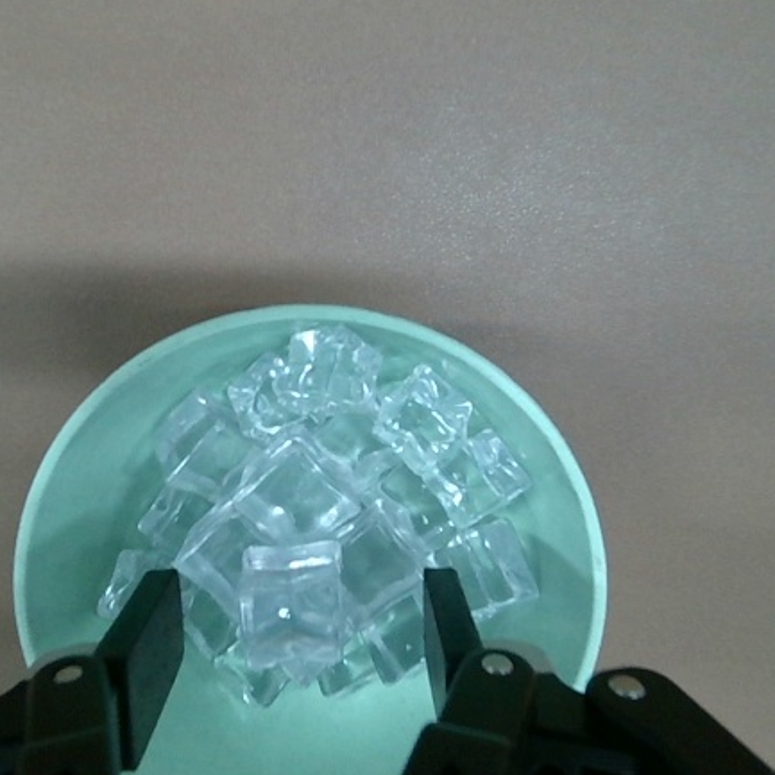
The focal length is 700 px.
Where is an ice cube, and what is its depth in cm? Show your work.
Position in the image: (423, 417)
Opposite edges: (391, 388), (455, 448)
Apparent span = √((455 - 391)² + (448 - 388)²) = 88 px
Physical span ≈ 2.3 cm
Depth = focal length × physical span / apparent span = 700 × 2.3 / 88 = 18.3 cm
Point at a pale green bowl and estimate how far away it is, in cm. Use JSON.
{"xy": [97, 473], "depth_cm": 16.8}
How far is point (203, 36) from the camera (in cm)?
18.7
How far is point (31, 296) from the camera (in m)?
0.20
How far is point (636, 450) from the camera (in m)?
0.20
